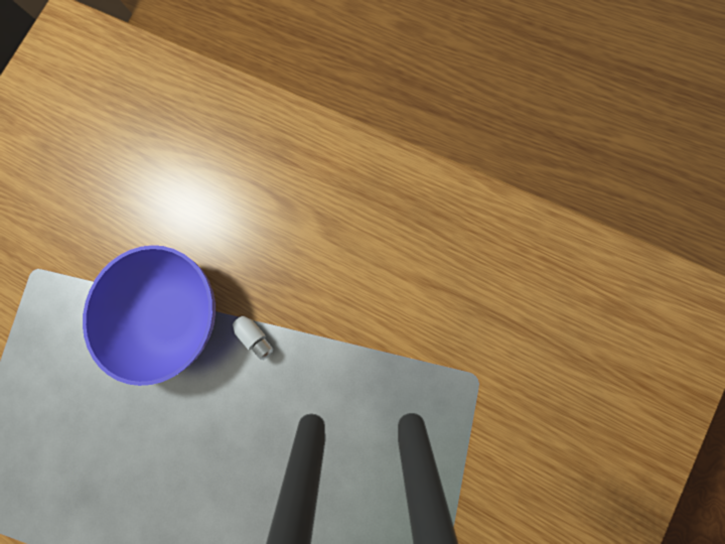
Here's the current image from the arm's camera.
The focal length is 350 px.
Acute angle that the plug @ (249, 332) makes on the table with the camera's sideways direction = 47 deg
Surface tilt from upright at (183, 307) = 90 deg
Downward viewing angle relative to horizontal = 80 deg
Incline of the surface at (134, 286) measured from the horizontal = 38 deg
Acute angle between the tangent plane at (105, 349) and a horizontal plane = 66 deg
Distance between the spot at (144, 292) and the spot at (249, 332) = 4.2 in
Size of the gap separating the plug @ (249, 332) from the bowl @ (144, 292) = 0.6 in
